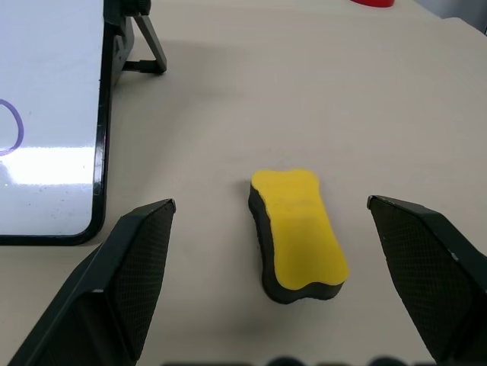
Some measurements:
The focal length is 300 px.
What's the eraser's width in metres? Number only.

0.037

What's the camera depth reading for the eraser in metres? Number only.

0.145

